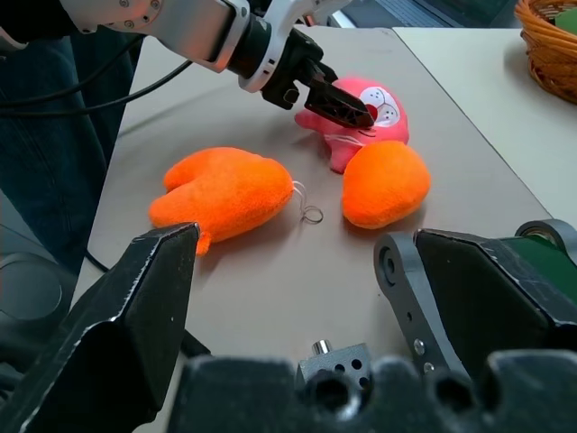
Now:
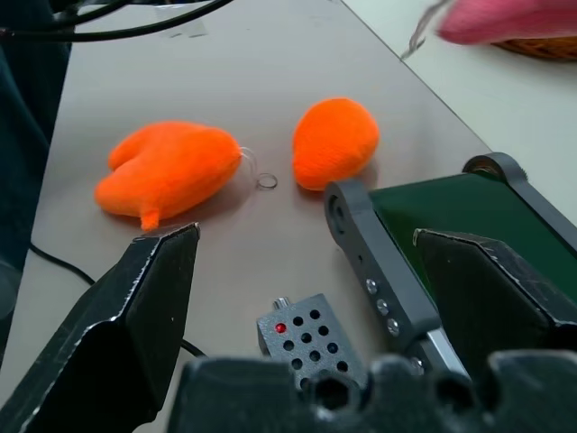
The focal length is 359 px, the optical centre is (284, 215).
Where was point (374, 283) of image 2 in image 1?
[422, 343]
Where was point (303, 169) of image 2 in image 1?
[351, 205]
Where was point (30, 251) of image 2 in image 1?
[85, 258]
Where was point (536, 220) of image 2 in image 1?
out of view
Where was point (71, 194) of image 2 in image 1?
[126, 207]
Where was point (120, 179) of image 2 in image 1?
[176, 201]
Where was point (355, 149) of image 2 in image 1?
[407, 194]
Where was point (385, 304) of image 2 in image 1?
[432, 368]
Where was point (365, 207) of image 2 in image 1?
[418, 263]
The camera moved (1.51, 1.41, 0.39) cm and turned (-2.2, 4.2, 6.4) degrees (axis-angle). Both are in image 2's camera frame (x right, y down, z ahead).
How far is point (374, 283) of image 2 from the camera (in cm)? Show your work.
In image 1: (422, 343)
Lens distortion: small
With the camera's turn undone = (422, 343) rotated by (2.2, -4.2, -6.4) degrees = (403, 311)
Disparity in x = 403 - 374 = 29 px
Pixels from centre = 403 - 284 = 119 px
Depth = (focal length · move right - pixels from centre · move ahead) / disparity = (359 · 1.51 - 119 · 0.39) / 29 = (542.09 - 46.41) / 29 = 495.68 / 29 = 17.1 cm
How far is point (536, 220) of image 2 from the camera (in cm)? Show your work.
In image 1: out of view, so can't triangulate
Estimated depth ≈ 18.4 cm
